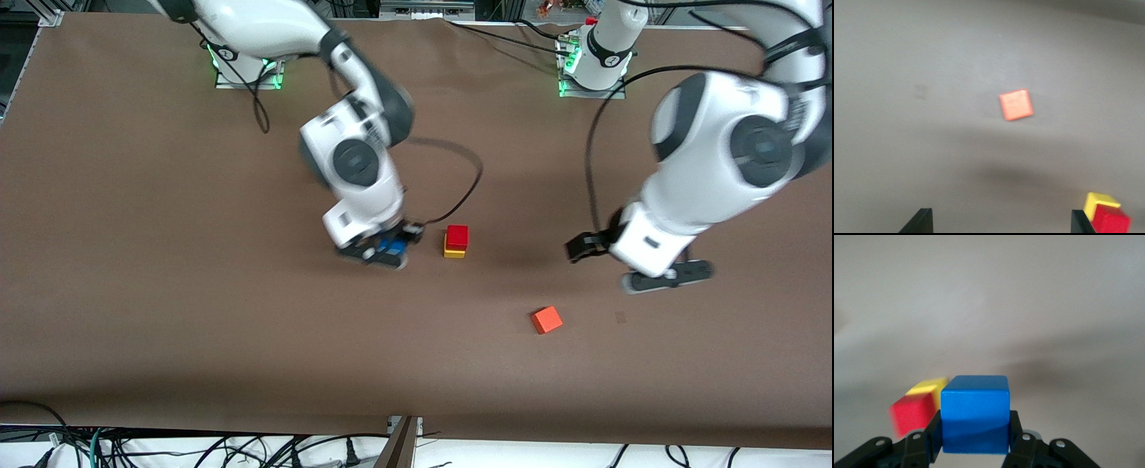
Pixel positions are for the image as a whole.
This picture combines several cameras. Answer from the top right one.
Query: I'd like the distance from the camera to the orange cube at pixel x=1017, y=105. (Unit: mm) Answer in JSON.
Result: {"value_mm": 439}
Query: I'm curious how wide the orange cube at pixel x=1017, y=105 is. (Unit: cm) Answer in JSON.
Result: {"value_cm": 5.5}
